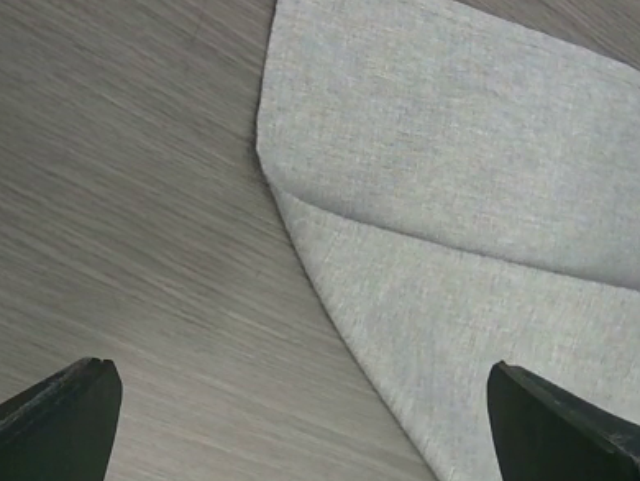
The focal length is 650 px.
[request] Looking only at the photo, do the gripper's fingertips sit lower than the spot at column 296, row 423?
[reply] No.
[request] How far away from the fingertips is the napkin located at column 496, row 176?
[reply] The straight-line distance between the gripper tips and the napkin located at column 496, row 176 is 27.1 centimeters.
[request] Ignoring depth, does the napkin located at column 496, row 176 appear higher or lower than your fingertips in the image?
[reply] In the image, the napkin located at column 496, row 176 appears higher than the fingertips.
